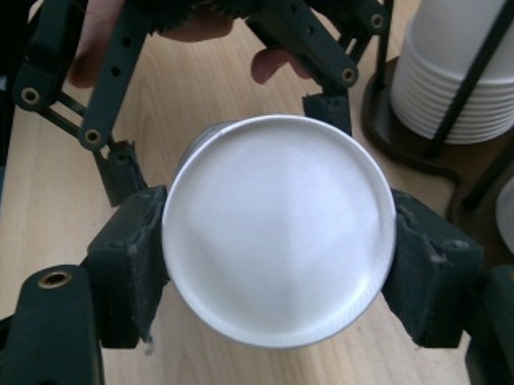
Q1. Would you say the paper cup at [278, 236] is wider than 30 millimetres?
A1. yes

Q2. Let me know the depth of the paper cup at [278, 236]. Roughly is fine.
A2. Estimated at 0.08 metres.

